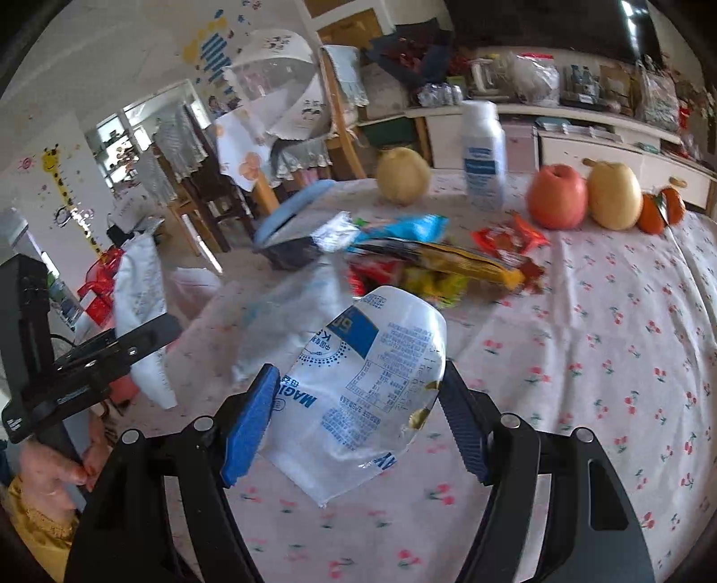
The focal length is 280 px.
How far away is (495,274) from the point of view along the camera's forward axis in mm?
161

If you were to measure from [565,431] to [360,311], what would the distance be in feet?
0.482

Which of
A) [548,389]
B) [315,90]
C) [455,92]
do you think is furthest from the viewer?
[315,90]

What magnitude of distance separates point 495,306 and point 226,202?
1.579m

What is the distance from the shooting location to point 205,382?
23.9cm

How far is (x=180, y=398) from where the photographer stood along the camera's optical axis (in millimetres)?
233

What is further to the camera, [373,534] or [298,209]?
[298,209]

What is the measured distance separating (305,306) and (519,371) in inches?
6.39

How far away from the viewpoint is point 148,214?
7.830ft

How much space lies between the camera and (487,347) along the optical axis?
0.600ft

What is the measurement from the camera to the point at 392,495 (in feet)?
0.429

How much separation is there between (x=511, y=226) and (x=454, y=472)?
0.218 m

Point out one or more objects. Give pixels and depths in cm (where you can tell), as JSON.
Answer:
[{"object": "white bottle", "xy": [483, 161], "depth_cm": 26.2}, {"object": "table", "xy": [582, 358], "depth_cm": 14.6}, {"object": "yellow pear", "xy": [403, 174], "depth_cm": 33.5}, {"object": "pale empty bag", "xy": [287, 323], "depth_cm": 20.5}, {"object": "clear plastic wrapper", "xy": [367, 394]}, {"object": "red apple", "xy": [557, 196], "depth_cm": 21.3}]

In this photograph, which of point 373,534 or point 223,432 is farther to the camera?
point 373,534

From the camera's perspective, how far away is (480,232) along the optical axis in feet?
0.815

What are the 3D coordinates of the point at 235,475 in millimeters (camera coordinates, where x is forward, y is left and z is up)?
(63, 37, -52)

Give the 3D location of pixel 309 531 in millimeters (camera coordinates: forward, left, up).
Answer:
(122, 32, -145)

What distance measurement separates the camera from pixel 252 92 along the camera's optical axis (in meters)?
0.951
